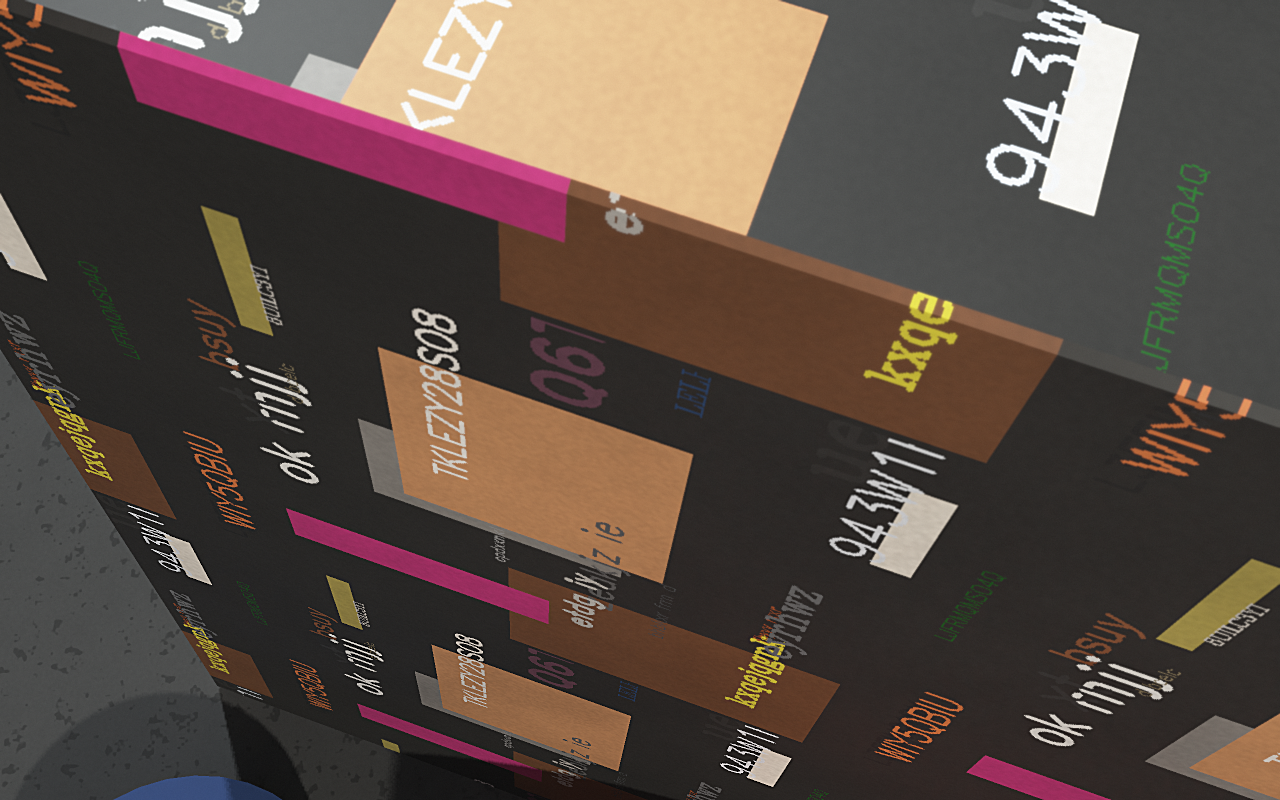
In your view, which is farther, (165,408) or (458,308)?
(165,408)

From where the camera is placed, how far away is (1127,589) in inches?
5.08

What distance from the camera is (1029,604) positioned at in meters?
0.138

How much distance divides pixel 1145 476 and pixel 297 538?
0.116m

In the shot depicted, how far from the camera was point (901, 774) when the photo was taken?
0.639ft

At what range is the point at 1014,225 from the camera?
106 mm

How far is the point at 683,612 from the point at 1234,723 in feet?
0.190

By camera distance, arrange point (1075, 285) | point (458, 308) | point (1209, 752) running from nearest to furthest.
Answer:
point (1075, 285)
point (458, 308)
point (1209, 752)

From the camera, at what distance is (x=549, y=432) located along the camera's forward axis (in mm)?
141

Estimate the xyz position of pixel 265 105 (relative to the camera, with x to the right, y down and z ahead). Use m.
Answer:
(-0.027, -0.021, 0.109)

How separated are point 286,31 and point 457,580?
9.2 centimetres

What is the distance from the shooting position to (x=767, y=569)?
0.152 metres

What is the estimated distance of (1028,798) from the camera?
0.610ft

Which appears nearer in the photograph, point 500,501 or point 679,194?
point 679,194

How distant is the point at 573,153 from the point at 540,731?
0.149 m

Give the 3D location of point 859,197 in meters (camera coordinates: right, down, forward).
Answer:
(0.015, -0.014, 0.106)

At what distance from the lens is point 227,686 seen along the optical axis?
0.289m

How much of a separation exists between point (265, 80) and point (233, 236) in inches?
0.94

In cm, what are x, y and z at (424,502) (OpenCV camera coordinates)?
(-2.4, 1.1, 16.8)

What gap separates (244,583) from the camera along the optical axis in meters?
0.221

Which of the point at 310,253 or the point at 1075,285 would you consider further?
the point at 310,253

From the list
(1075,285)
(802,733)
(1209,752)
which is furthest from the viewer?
(802,733)

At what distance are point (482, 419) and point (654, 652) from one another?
2.12 inches
